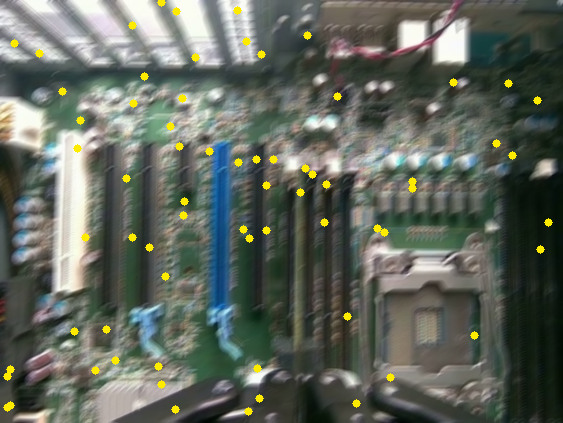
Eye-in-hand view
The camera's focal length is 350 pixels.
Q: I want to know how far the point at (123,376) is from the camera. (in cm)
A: 19.3 centimeters
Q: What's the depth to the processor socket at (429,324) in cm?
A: 19.6 centimeters
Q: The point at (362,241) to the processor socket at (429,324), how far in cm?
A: 6.0 centimeters
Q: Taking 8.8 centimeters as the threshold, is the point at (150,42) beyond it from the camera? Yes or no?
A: yes
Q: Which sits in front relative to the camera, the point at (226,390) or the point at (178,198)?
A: the point at (226,390)
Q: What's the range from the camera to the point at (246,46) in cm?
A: 17.4 centimeters
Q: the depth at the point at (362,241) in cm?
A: 19.8 centimeters
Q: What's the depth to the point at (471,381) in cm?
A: 19.2 centimeters
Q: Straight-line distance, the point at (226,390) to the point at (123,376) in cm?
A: 13.8 centimeters
